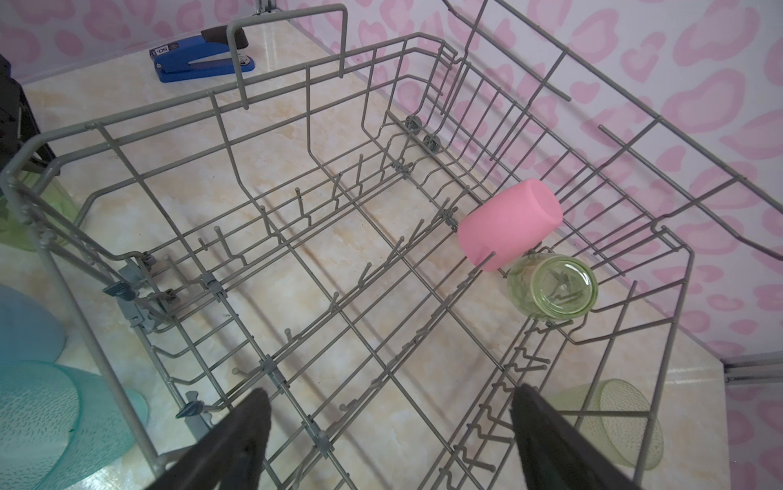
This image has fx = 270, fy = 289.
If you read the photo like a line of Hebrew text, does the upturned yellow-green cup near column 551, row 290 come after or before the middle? Before
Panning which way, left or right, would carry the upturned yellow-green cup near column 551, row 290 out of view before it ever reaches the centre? Left
